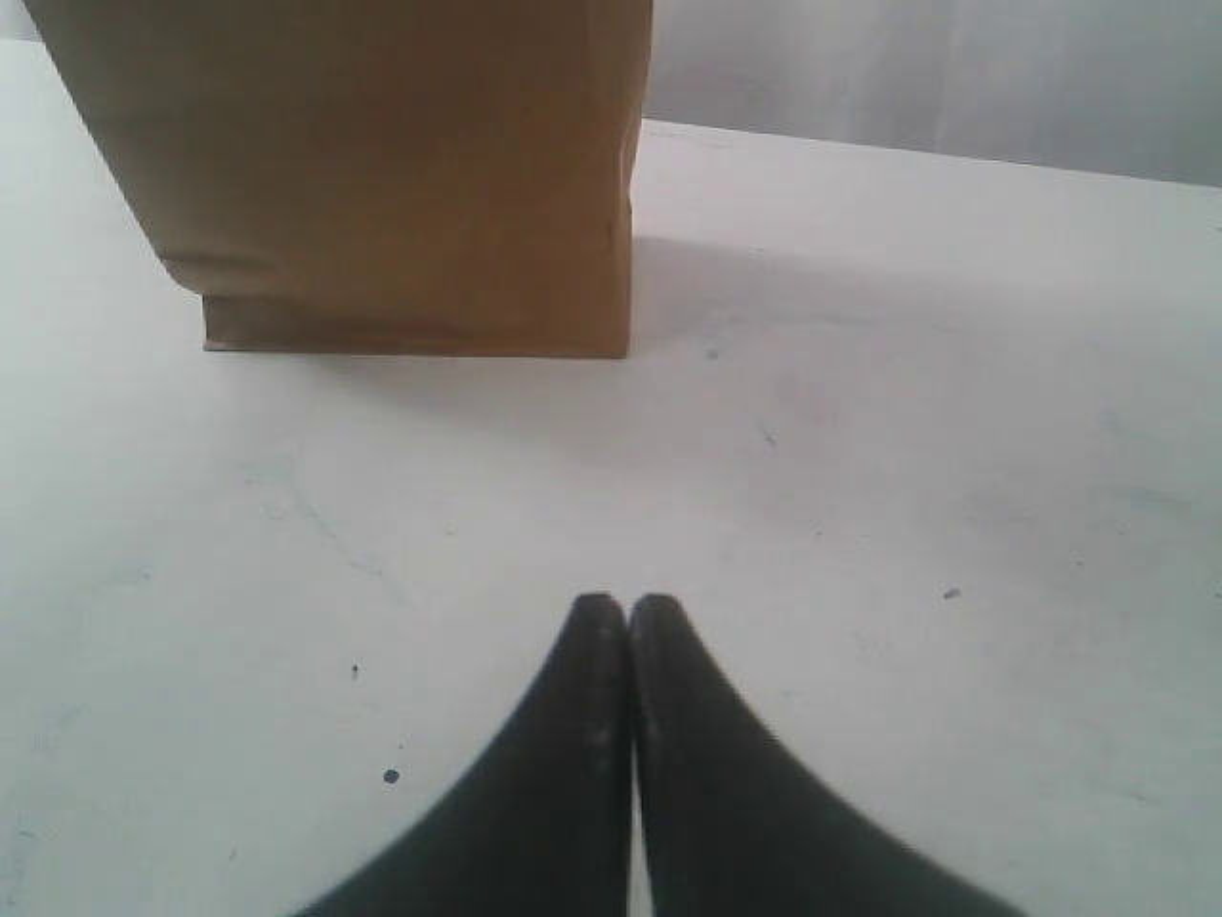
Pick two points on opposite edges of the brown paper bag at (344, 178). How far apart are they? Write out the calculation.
Real size ≈ 22.4 cm
Edges: (117, 178), (629, 178)
Apparent size = 629 − 117 = 512 px
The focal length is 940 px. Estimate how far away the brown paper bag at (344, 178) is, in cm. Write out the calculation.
Distance = focal length × real size ÷ apparent size = 940 × 22.4 ÷ 512 = 41.1 cm
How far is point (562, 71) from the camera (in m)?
0.370
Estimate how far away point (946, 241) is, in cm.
56.7
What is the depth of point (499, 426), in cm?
42.3
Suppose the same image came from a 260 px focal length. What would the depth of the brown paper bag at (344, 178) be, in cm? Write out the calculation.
Distance = focal length × real size ÷ apparent size = 260 × 22.4 ÷ 512 = 11.4 cm
